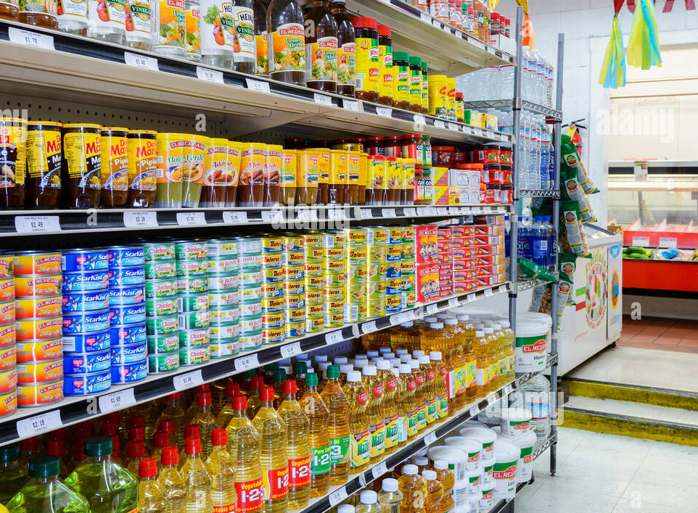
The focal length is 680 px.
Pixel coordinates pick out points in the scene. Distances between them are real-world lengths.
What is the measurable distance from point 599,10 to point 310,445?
22.3 feet

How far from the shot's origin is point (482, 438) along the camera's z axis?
3512 mm

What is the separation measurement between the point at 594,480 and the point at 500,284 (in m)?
1.52

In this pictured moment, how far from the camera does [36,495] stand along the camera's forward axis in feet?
4.83

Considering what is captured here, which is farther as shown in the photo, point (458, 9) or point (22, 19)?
point (458, 9)

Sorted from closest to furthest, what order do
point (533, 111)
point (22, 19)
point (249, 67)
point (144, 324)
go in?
point (22, 19) < point (144, 324) < point (249, 67) < point (533, 111)

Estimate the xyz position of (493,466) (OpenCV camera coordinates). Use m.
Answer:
(0.74, 1.08, 3.57)

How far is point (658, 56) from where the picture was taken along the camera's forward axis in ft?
16.7

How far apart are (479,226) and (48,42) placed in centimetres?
264

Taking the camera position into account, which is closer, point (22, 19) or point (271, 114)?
point (22, 19)

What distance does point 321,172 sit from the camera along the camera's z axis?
7.97 feet

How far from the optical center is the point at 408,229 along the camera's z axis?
2960mm

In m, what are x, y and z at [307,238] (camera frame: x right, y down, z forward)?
(-0.15, -0.06, 2.36)

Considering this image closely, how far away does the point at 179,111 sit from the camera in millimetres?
2428

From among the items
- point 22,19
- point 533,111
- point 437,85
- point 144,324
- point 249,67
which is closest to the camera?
point 22,19

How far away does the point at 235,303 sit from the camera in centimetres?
200

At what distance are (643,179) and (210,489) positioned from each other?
8.09 m

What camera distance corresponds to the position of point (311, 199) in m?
2.38

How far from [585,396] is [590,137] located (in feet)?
10.3

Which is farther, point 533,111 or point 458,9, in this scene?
point 533,111

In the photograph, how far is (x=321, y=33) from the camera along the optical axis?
7.82 feet

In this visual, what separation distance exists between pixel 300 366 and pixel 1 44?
5.03 ft

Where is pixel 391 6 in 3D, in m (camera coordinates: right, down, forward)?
(0.17, -0.98, 2.70)
